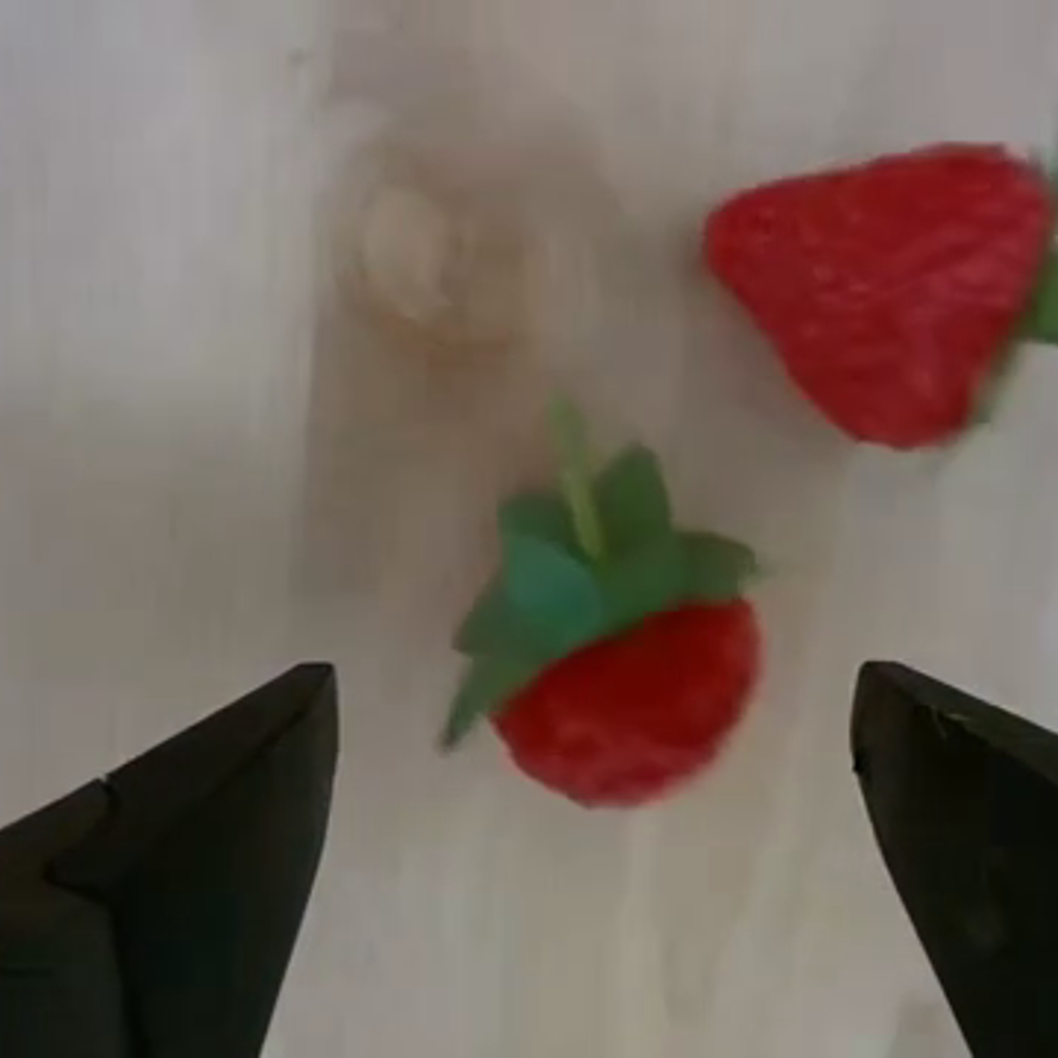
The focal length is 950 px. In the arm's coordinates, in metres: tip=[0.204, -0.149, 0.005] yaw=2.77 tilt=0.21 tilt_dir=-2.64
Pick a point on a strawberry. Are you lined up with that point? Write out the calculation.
Strawberry: pixel (894, 265)
Going straight down, the gripper lands at: (568, 704)
Gap right in the picture ≈ 0.028 m
Gap up in the picture ≈ 0.049 m
Picture right, in the arm's axes = (cos(yaw), sin(yaw)) = (cos(2.77), sin(2.77)) = (-0.932, 0.363)
Picture up, in the arm's axes = (-sin(yaw), cos(yaw)) = (-0.363, -0.932)
Move = gap right × picture right + gap up × picture up = 0.028 × (-0.932, 0.363) + 0.049 × (-0.363, -0.932) = (-0.044, -0.036) m
Target = tip + move = (0.204, -0.149) + (-0.044, -0.036) = (0.160, -0.185) m
Distance to move = √((-0.044)² + (-0.036)²) = 0.057 m
Lined up (within 0.02 m)? 0.057 ≥ 0.02, so no
